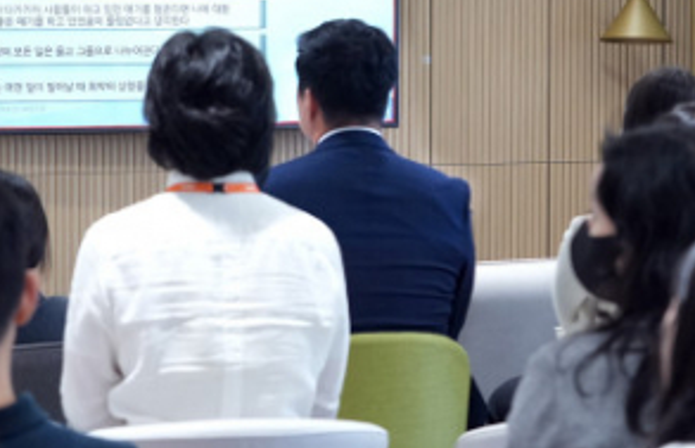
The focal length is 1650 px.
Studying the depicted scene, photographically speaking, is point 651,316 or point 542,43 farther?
point 542,43

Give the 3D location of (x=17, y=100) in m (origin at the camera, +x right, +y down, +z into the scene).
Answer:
(-1.22, -0.46, 6.08)

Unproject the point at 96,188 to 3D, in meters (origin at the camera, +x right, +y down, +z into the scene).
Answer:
(-0.96, -0.14, 6.32)

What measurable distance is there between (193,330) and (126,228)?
0.20 meters

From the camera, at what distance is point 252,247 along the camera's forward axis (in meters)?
2.76

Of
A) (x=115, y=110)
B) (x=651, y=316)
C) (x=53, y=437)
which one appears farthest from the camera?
(x=115, y=110)

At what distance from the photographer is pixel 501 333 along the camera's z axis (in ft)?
12.4

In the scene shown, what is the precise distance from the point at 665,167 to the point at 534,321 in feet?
5.08

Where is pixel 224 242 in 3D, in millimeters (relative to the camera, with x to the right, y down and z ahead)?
(-205, 31, 2749)

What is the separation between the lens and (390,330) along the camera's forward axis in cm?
345

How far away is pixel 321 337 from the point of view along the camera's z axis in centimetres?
281

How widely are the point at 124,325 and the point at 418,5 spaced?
400cm

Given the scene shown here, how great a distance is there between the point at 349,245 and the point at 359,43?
51 centimetres

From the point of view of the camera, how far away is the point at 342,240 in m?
3.39

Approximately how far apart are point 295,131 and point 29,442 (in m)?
4.72

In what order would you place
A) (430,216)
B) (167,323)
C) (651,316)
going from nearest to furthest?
(651,316) < (167,323) < (430,216)

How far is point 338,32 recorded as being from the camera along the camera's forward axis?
12.0 ft

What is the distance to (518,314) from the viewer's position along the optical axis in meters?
3.79

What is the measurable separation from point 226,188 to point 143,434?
71 cm

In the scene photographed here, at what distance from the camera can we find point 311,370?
281 cm

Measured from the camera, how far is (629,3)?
6499 mm

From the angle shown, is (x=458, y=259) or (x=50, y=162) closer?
(x=458, y=259)

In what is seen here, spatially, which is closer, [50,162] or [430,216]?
[430,216]
